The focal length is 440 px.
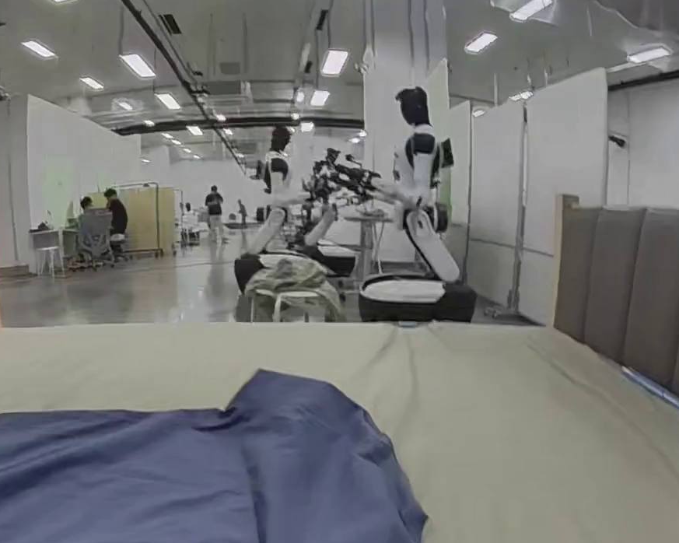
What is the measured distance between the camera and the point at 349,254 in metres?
5.318

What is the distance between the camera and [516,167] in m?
3.541

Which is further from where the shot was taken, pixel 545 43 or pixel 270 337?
pixel 545 43

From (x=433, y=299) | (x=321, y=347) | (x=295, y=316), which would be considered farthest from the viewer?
(x=433, y=299)

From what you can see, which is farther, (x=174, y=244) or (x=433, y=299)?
(x=174, y=244)

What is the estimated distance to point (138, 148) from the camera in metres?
7.754

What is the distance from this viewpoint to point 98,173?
7.584m

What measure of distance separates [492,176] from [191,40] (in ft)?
23.150

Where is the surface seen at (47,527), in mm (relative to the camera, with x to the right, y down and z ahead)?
(-261, 216, 287)

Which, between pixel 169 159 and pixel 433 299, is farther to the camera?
pixel 169 159

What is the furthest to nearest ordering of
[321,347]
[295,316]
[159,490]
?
1. [295,316]
2. [321,347]
3. [159,490]

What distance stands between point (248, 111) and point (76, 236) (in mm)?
4169

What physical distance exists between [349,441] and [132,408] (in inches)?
12.58

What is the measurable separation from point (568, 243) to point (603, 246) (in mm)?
162

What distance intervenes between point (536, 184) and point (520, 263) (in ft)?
2.142

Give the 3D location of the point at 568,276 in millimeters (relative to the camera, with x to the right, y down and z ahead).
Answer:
(622, -15, 1127)

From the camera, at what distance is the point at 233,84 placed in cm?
841.1

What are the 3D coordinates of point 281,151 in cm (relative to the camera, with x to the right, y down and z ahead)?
(-51.2, -115.0, 413.4)

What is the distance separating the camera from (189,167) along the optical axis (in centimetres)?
776.7

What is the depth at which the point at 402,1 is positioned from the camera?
6.009 meters

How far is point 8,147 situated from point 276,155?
5309 mm

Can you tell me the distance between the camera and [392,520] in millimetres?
333

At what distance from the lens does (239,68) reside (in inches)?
330.05
